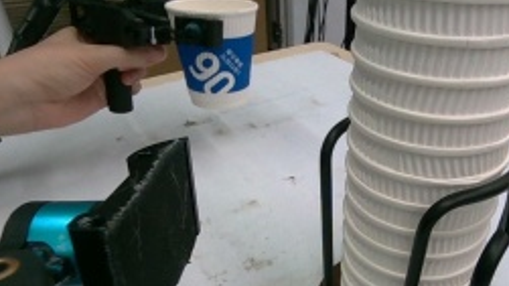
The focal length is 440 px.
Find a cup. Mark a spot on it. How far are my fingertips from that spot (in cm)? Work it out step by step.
Where the fingertips would meet: at (350, 213), depth ≈ 11.2 cm
Cup: at (213, 21), depth ≈ 37.1 cm
Ahead = object depth - fingertip depth = 37.1 - 11.2 = 25.9 cm
Right of the fingertips ≈ -9.5 cm
Down from the fingertips ≈ -14.7 cm
Distance = √(ahead² + right² + down²) = √(25.9² + (-9.5)² + (-14.7)²) = 31.3 cm
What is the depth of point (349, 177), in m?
0.223
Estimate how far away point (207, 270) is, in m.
0.323
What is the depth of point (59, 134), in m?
0.492
